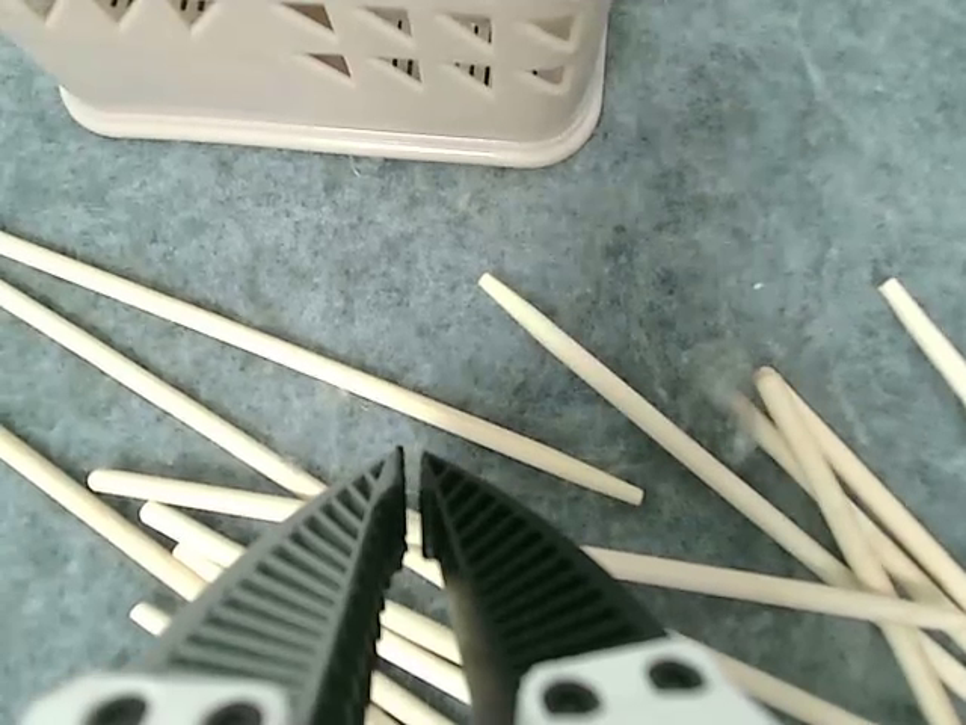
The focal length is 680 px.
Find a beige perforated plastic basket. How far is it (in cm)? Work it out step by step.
Pixel: (334, 91)
Endpoints: (59, 83), (602, 83)
Apparent size = 602 - 59 = 543 px
True size ≈ 13.4 cm
Distance from the camera = focal length * true size / apparent size = 680 * 13.4 / 543 = 16.8 cm
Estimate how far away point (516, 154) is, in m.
0.18
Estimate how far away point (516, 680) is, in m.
0.08
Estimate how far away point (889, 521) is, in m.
0.15
